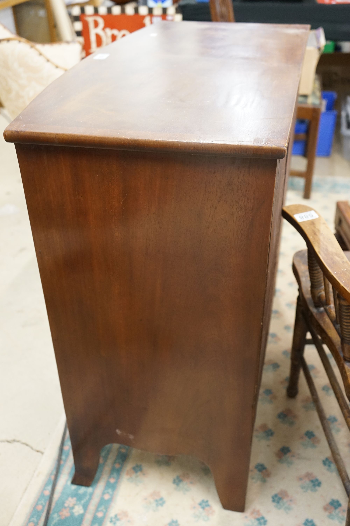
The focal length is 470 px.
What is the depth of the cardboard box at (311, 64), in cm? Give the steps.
Edges: (320, 27), (303, 95)
Real span ≈ 36.1 cm
Span in the image = √((320 - 303)² + (95 - 27)²) = 70 px
Distance = focal length × real span / span in the image = 470 × 36.1 / 70 = 242.4 cm
